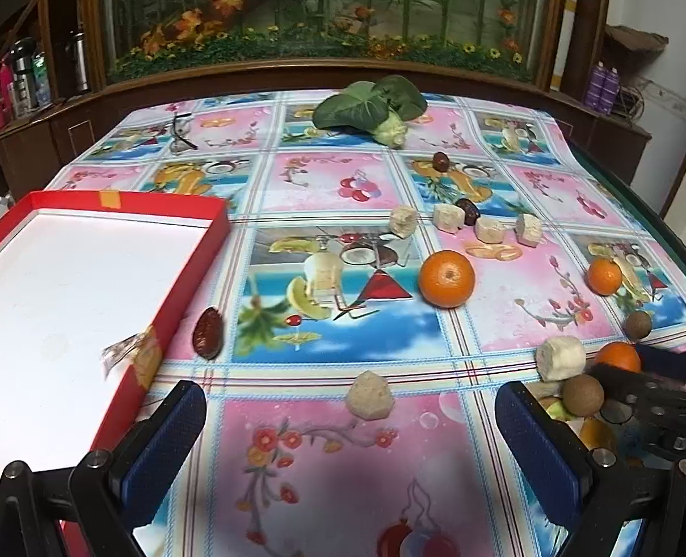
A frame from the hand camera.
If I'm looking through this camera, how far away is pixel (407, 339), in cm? Approximately 19.2 centimeters.
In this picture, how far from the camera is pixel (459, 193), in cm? Approximately 31.8 centimeters.
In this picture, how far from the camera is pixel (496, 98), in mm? Approximately 1087 millimeters.
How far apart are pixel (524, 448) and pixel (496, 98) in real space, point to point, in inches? Approximately 52.7 inches.
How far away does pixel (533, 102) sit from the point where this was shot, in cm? Approximately 107.8 centimeters.
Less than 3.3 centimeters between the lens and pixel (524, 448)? No.
